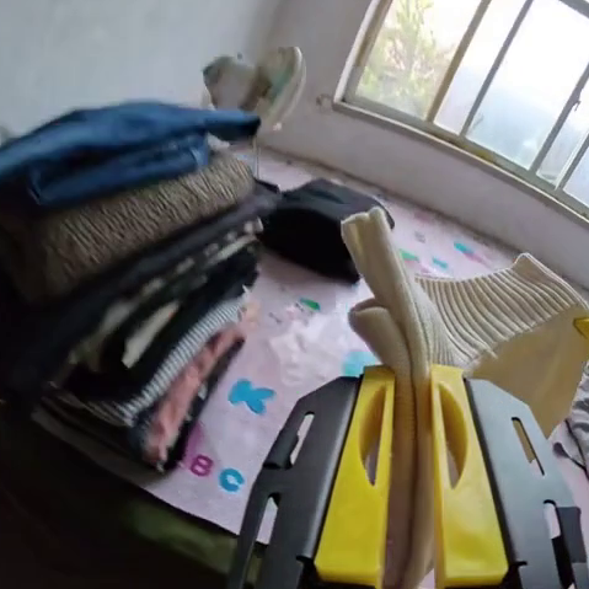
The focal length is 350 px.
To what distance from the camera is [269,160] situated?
231.3 cm

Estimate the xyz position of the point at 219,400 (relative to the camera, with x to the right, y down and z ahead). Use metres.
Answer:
(-0.159, 0.205, 0.688)

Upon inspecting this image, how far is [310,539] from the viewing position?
0.060 m

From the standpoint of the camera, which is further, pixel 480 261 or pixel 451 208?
pixel 451 208

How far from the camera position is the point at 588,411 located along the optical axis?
74.9 centimetres

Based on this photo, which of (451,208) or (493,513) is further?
(451,208)

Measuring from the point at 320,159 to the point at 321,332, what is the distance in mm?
1911

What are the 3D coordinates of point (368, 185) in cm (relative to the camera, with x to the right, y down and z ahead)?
(47.4, -77.0, 235.2)

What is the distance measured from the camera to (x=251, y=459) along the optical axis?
0.585 m

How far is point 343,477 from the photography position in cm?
7.4

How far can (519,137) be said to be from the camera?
201.3 cm

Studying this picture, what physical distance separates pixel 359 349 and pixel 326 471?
2.810 feet

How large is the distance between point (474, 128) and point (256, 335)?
2239 mm

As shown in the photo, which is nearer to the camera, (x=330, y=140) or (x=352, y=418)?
(x=352, y=418)

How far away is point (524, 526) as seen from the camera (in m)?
0.049

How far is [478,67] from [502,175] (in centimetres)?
82.0

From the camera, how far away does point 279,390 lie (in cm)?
74.0

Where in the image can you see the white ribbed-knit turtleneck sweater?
(493, 319)
